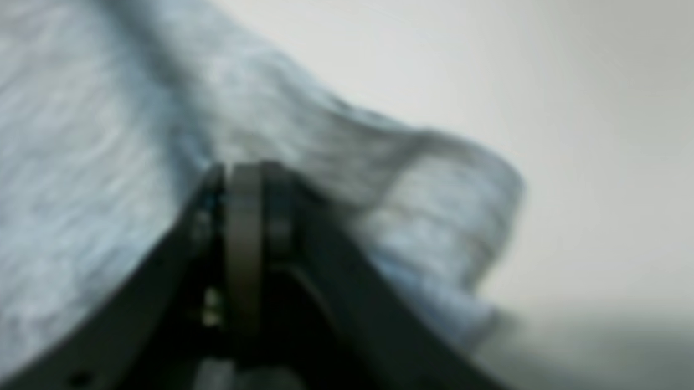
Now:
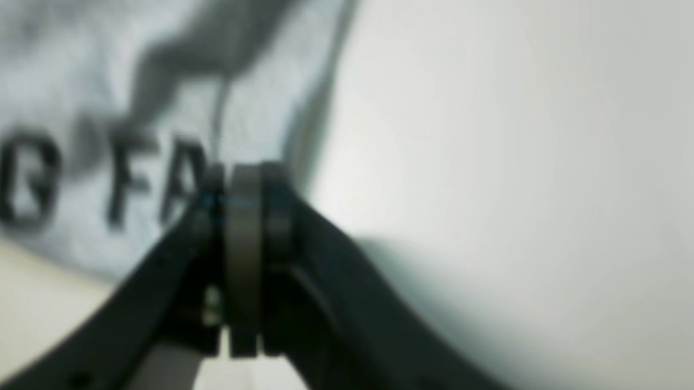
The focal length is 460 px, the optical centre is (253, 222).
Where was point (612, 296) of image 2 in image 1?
out of view
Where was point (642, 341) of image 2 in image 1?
out of view
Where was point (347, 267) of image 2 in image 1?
on the gripper
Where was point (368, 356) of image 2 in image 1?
on the gripper
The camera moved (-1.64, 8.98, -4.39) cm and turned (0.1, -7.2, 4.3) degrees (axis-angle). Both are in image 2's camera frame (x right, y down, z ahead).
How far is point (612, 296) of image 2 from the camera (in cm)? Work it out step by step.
Match in image 1: out of view, so can't triangulate
Depth ≈ 11.8 cm
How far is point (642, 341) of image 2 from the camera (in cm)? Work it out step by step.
Match in image 1: out of view, so can't triangulate
Depth ≈ 11.4 cm
